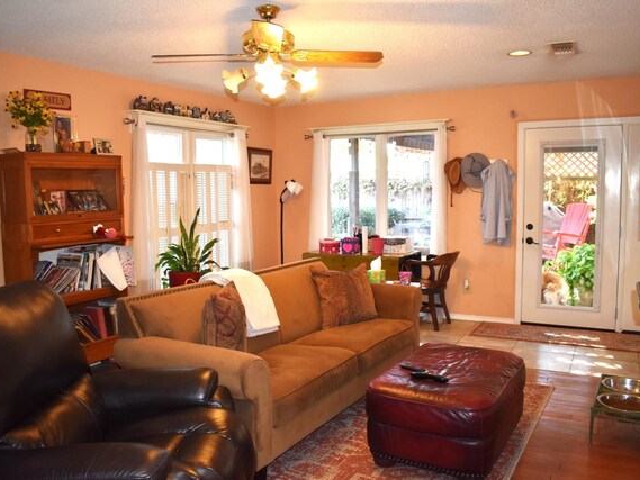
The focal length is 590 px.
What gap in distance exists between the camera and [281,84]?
329cm

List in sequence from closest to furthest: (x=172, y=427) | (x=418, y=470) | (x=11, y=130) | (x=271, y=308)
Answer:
(x=172, y=427)
(x=418, y=470)
(x=271, y=308)
(x=11, y=130)

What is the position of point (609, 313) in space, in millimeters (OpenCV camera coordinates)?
(2801, 709, 5764)

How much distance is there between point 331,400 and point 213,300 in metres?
0.88

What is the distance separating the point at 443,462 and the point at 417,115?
171 inches

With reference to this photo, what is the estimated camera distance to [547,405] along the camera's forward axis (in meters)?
3.88

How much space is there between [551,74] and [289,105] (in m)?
3.01

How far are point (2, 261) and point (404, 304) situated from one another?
116 inches

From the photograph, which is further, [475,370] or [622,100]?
[622,100]

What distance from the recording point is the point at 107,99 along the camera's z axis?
5.01 meters

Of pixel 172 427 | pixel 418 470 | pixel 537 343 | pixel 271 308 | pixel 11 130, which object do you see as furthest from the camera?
pixel 537 343

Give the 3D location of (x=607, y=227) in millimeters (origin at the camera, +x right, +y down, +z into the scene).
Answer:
(2758, -119, 5697)

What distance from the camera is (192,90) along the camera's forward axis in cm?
589

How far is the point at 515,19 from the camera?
359 centimetres

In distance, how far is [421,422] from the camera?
9.25 ft

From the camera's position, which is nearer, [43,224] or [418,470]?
[418,470]

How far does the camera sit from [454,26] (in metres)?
3.72

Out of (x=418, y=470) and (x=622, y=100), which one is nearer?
(x=418, y=470)

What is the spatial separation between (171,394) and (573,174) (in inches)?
187

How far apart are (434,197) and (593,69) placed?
1941mm

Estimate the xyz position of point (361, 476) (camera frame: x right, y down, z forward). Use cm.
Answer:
(21, 118, 295)

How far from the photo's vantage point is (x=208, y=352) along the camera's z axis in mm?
2788

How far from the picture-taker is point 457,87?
19.7 ft
